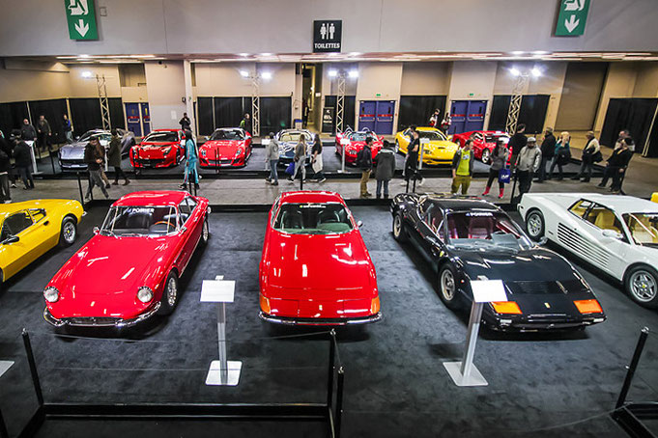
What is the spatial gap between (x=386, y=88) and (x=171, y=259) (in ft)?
61.6

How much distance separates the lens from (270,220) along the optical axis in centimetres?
662

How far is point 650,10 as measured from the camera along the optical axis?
10.6 metres

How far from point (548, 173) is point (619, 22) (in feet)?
16.1

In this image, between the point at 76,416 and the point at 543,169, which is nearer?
the point at 76,416

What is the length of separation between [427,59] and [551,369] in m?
12.6

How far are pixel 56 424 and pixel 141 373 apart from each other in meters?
0.87

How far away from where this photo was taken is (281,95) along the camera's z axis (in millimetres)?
21766

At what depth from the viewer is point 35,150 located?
630 inches

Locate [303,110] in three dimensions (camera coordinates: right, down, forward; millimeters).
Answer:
(-1717, -7427, 26703)

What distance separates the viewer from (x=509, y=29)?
1079 centimetres

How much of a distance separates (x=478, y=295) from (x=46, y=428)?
4480 millimetres

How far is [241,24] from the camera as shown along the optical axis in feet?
35.1

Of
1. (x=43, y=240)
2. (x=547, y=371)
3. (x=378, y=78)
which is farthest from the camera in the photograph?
(x=378, y=78)

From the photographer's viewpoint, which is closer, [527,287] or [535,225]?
[527,287]

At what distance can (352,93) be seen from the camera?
22.2m

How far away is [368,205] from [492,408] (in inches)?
284

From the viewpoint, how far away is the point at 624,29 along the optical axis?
10742 mm

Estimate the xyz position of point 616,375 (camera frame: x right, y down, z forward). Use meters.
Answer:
(3.43, 1.87, 4.66)

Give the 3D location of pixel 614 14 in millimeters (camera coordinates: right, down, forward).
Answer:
(7755, -5560, 10633)

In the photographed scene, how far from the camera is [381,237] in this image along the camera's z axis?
341 inches

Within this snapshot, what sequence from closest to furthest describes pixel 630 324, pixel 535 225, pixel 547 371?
pixel 547 371 < pixel 630 324 < pixel 535 225
